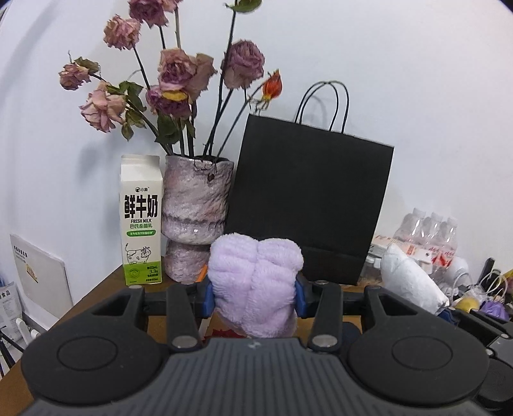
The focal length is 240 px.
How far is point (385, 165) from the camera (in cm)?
34.6
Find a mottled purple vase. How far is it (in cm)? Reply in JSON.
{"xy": [196, 187], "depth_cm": 37.9}
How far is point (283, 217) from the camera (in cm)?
39.4
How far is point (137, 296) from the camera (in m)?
0.09
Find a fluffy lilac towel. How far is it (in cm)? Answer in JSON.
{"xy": [252, 275], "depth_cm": 12.0}
